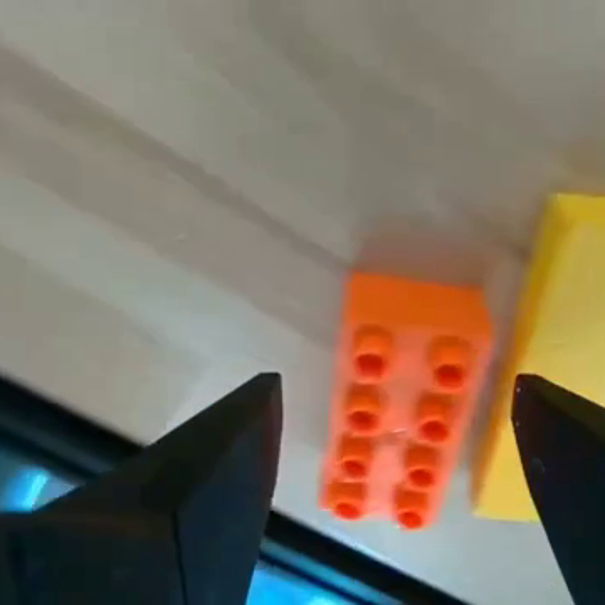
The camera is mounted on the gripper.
Q: If the arm must stay on the far side of the yellow block @ <590, 343> from the orange block @ <402, 419>, which side of the yellow block @ <590, 343> should it be on, right or left?
A: right
Q: Which direction, right or left as seen by the camera, moves the yellow block @ <590, 343> horizontally farther from the orange block @ <402, 419>?
A: right
